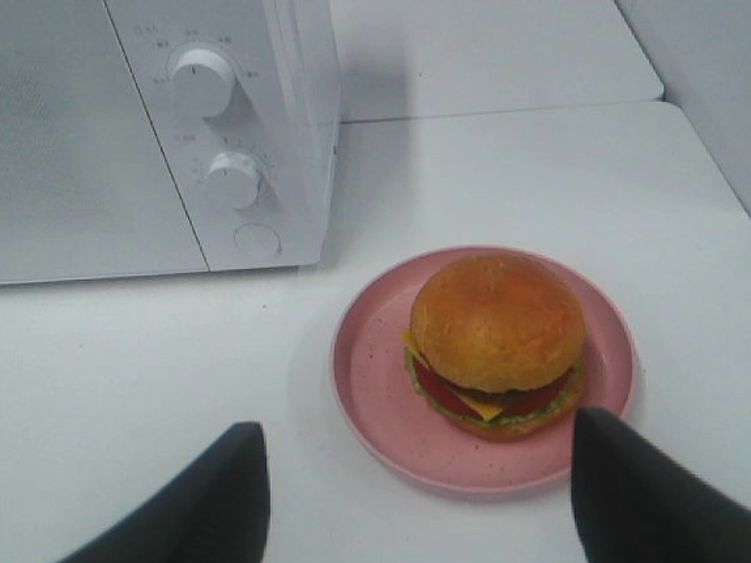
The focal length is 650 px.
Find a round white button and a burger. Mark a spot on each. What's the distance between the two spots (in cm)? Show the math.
Round white button: pixel (204, 79), depth ≈ 39.7 cm
Burger: pixel (494, 338), depth ≈ 35.8 cm
Offset in the image plane ≈ 23.0 cm
Depth offset = 39.7 - 35.8 = 3.9 cm
Total distance = √(offset in the image plane² + depth offset²) = √(23.0² + 3.9²) = 23.3 cm
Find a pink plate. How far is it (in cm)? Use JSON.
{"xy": [392, 421], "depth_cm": 43.3}
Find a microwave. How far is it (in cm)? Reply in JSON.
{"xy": [166, 131], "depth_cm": 44.0}
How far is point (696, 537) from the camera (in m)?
0.08
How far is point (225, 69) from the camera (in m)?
0.40
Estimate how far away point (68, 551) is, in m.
0.40
